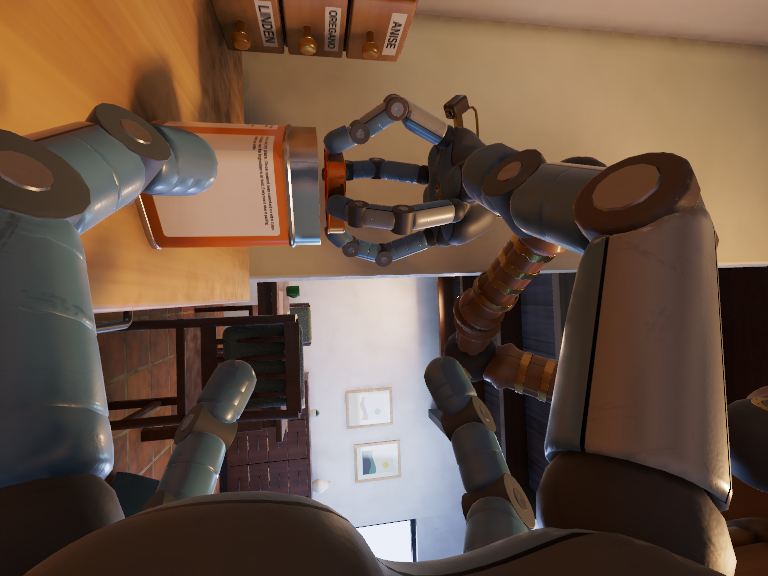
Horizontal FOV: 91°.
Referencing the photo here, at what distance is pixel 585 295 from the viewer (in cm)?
6.9

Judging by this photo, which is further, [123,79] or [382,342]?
[382,342]

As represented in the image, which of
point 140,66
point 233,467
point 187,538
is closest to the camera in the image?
point 187,538

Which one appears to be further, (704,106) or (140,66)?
(704,106)

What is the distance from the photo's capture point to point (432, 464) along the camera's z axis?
4.340m

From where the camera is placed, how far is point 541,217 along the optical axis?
0.100 m

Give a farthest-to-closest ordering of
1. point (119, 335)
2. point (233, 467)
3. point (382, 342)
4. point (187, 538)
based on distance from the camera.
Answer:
point (382, 342) → point (233, 467) → point (119, 335) → point (187, 538)

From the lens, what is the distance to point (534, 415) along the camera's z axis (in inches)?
97.55

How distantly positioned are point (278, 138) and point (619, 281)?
9.21 inches

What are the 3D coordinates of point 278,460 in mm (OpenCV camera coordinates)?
(-1022, 1671, 3656)

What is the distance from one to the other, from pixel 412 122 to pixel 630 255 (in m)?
0.337

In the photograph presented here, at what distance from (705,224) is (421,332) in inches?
170.49

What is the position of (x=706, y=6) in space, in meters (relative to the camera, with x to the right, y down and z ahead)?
(0.652, -0.569, 0.763)

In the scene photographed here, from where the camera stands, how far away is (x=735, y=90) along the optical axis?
881mm

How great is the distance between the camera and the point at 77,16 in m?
0.183

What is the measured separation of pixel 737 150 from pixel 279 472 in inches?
154.41

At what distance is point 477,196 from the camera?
0.134 m

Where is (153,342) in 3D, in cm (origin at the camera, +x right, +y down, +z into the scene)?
(-139.3, 32.9, 228.2)

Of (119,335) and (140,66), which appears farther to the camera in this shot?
(119,335)

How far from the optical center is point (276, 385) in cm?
153.1

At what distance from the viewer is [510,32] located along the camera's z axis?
0.786 m

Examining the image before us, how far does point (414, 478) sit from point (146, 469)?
2.973 metres

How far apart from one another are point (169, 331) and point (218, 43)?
8.131ft
